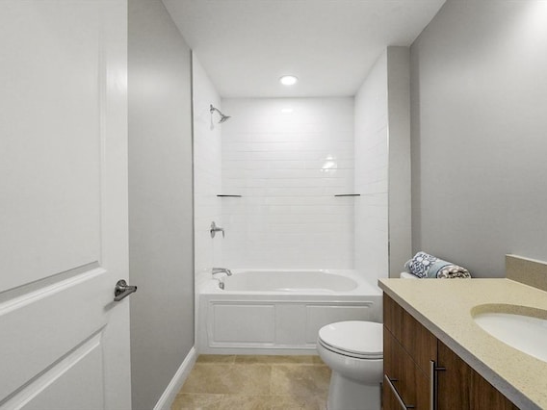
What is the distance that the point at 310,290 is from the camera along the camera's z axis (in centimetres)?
324

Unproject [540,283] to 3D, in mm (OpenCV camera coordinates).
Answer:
(1015, 298, 1108)

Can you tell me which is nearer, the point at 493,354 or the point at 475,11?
the point at 493,354

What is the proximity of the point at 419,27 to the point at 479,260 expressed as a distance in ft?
5.19

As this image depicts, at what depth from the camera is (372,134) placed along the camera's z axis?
2.64 m

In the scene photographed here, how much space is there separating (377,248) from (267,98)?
6.68 ft

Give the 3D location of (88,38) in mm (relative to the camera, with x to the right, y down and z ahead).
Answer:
(-534, -479, 849)

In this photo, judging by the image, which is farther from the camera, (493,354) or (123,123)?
(123,123)

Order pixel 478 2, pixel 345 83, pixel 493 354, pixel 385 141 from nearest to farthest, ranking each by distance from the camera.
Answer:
pixel 493 354 → pixel 478 2 → pixel 385 141 → pixel 345 83

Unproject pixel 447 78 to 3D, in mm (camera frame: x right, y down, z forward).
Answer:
(1030, -750, 1730)

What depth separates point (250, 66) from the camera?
2.59m

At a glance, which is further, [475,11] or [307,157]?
[307,157]

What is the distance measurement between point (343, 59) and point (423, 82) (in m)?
0.71

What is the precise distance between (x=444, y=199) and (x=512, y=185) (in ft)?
1.68

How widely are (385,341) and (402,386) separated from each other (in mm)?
196

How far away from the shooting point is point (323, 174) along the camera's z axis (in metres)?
3.34

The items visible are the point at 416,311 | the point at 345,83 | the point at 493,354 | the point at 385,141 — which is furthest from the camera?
the point at 345,83

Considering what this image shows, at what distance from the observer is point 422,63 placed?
6.68ft

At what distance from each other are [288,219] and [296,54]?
1710 mm

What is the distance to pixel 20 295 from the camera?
25.2 inches

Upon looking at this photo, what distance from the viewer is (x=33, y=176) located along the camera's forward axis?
2.17 feet

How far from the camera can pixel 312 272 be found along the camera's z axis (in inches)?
127

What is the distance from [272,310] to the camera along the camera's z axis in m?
2.44
